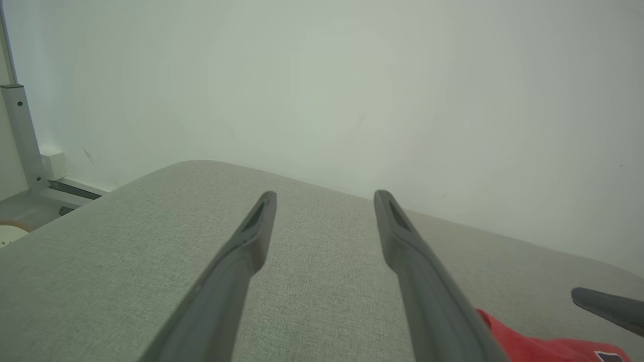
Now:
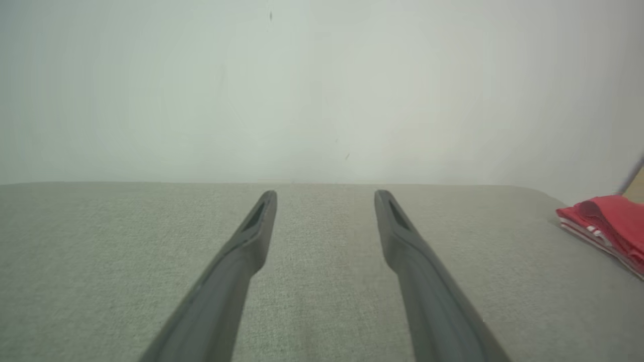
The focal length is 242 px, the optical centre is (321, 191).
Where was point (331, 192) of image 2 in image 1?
[430, 221]
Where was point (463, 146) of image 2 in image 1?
[566, 213]
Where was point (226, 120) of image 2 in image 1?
[355, 148]
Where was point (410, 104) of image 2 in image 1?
[516, 163]
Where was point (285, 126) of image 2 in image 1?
[397, 161]
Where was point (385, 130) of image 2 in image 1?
[486, 182]
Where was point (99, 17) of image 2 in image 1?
[296, 69]
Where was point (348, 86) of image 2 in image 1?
[460, 139]
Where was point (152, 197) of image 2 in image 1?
[308, 192]
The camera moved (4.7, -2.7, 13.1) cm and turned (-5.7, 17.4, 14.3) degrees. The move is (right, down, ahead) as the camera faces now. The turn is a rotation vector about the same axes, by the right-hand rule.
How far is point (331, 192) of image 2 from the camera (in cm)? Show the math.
Match in image 1: (430, 221)
Lens distortion: small
With the camera's turn undone = (430, 221) rotated by (5.7, -17.4, -14.3) degrees = (351, 179)
Disparity in x = 351 − 331 = 20 px
Pixels from centre = 351 − 321 = 30 px
Depth = (focal length × move right − pixels from centre × move ahead) / disparity = (242 × 4.7 − 30 × 13.1) / 20 = (1137.4 − 393) / 20 = 744.4 / 20 = 37.2 cm
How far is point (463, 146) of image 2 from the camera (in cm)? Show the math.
Match in image 1: (566, 213)
Lens distortion: too large to triangulate
Depth by eye ≈ 61.8 cm
